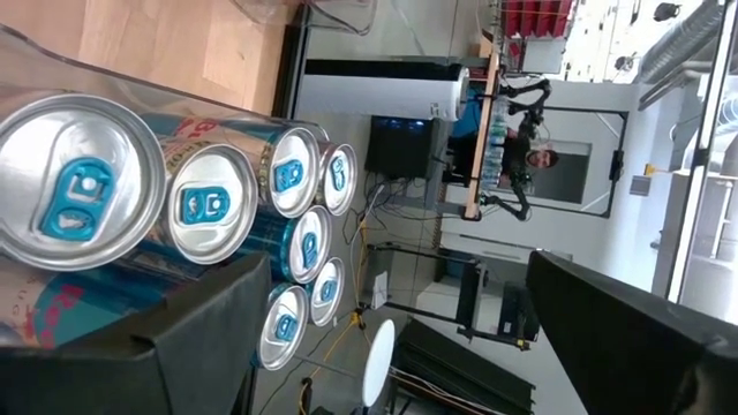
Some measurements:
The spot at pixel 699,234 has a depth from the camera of 269.8 centimeters.
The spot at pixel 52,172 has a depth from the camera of 10.3 centimeters.
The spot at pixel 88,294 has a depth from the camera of 16.3 centimeters.
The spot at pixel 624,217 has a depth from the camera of 358.5 centimeters.
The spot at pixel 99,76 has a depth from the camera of 23.8 centimeters.
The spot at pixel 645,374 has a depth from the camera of 7.1 centimeters.
